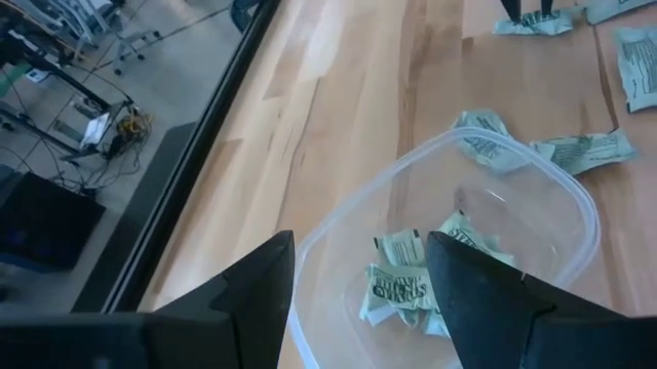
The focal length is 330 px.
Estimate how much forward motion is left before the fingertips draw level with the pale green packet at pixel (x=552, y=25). Approximately 171 mm
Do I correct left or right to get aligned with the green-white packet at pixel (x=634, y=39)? Right
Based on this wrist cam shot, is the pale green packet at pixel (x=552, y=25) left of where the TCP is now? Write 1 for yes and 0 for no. 0
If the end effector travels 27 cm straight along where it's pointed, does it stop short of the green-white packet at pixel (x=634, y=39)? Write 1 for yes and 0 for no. 0
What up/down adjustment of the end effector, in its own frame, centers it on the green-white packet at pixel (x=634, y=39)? 72 mm up
